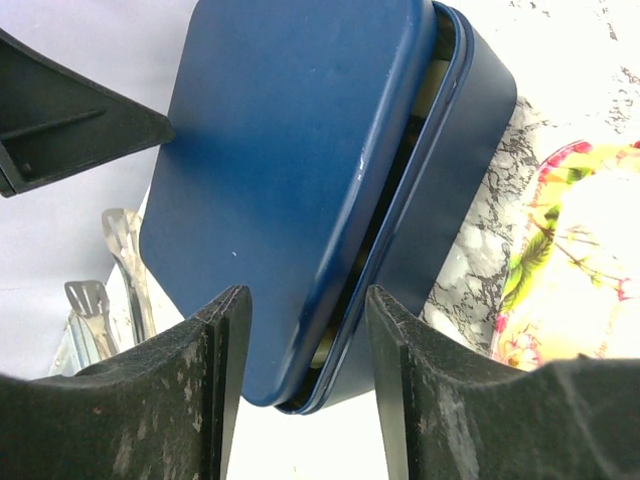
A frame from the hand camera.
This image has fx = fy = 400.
what is distance of pixel x=57, y=300 to the camera
I need it in inches. Number only.
Answer:
20.8
Based on this photo, what's the distance between pixel x=421, y=155 and pixel x=46, y=135? I need it in inches. Number only.
Answer:
6.8
Which is nearer to us in this shot, pixel x=444, y=430 or pixel x=49, y=335?
Answer:
pixel x=444, y=430
Which one is closer up, pixel x=421, y=155 or pixel x=571, y=18?
Answer:
pixel x=421, y=155
